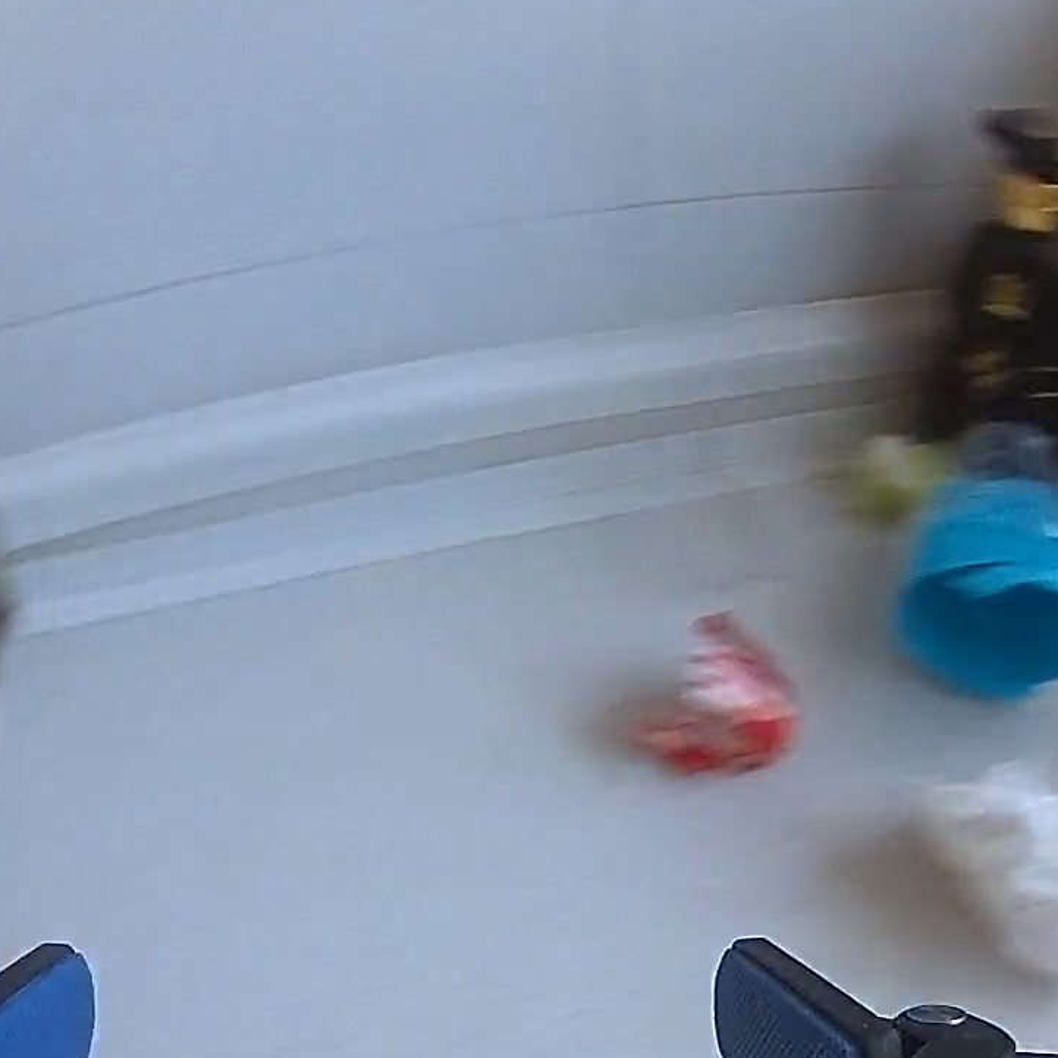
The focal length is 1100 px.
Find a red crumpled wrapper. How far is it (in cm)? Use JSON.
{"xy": [708, 703], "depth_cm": 29.0}
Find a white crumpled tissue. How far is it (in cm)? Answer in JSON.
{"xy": [1014, 859], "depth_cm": 24.0}
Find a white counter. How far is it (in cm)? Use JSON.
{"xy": [374, 793], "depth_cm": 30.7}
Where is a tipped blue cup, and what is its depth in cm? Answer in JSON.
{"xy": [1004, 596], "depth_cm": 29.4}
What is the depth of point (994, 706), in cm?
29.7
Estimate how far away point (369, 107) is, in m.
0.307
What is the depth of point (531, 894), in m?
0.275
